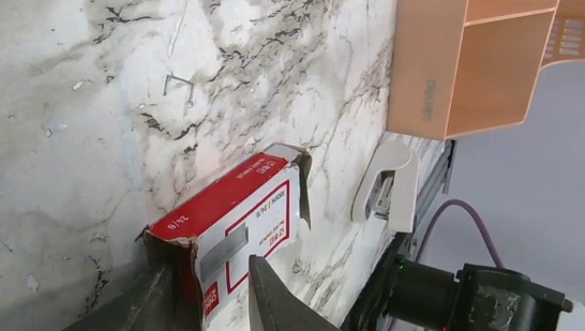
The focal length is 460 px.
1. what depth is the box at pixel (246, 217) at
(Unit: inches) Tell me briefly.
I'd say 6.1 inches.
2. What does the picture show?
A small red and white cardboard box lies on a marble-patterned surface, with dark gripper fingers close to it.
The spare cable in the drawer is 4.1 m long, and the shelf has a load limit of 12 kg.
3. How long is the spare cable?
The spare cable is 4.1 m long.
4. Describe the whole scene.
A red and white cardboard box with worn, open ends lies on a white marble-patterned surface, with dark gripper fingers at its near end. Further off are a small white object and a peach-coloured organizer with compartments. Black equipment and a purplish cable are visible on the right.
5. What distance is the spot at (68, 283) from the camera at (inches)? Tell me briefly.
The depth is 4.3 inches.
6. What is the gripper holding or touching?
Its fingers are at the near end of a red and white cardboard box, though it's not clear whether they are gripping it.
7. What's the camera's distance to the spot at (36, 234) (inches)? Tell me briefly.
3.9 inches.
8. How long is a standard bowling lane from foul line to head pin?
60 feet, about 18.3 m
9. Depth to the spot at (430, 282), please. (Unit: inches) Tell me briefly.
The spot at (430, 282) sits about 18.4 inches away.
